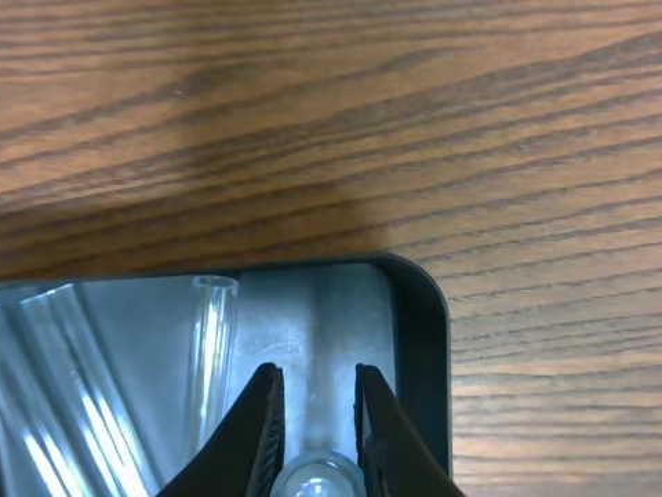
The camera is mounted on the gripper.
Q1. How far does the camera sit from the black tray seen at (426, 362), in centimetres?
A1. 16.1

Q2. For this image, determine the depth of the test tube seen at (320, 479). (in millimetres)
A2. 182

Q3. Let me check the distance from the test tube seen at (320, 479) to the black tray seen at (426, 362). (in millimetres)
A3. 69

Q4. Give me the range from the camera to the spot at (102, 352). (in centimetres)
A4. 17.4

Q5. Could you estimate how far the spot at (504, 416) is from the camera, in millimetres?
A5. 187

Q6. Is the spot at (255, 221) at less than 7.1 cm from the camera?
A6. No.

